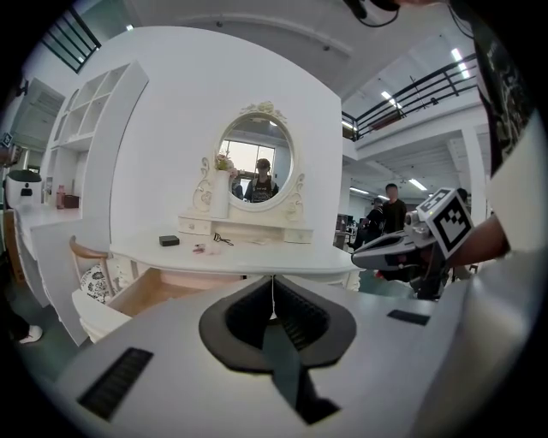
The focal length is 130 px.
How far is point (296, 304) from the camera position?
0.243 feet

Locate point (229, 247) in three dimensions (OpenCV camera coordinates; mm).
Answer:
(-174, 123, 484)

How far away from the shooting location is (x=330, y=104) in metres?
0.840

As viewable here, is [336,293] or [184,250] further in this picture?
[184,250]

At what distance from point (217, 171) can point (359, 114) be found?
14.370ft

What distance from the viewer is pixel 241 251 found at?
465 millimetres

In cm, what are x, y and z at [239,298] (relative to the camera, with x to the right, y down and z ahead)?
(-2.1, 5.0, 6.9)

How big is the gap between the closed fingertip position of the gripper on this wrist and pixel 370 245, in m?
0.181

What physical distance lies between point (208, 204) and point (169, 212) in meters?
0.266

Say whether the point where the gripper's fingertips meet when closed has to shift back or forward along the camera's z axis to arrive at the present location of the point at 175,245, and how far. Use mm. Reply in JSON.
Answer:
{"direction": "forward", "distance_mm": 284}

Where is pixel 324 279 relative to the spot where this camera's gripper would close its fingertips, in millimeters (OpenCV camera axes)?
(174, 169, 299)

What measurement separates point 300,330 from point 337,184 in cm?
102.7

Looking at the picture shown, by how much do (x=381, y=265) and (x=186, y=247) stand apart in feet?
1.727

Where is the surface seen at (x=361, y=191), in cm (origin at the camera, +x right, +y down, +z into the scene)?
(362.4, -103.6, 463.4)

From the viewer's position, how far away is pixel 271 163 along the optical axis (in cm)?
78.5

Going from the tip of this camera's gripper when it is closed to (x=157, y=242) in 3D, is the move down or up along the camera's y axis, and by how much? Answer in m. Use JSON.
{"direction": "down", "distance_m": 0.042}

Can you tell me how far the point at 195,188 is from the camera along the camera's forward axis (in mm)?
668

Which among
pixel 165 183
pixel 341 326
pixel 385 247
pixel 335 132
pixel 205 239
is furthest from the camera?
pixel 335 132

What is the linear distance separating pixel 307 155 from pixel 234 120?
0.522 m

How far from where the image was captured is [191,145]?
63.9 cm

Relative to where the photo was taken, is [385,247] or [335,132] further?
[335,132]

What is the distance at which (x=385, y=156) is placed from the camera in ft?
7.685

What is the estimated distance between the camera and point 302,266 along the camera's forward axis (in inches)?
16.49

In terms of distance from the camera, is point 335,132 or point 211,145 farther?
point 335,132

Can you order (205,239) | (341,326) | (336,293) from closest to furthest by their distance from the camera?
(341,326), (336,293), (205,239)

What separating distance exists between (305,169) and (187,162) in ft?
2.400

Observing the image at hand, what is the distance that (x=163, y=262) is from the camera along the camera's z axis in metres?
0.284
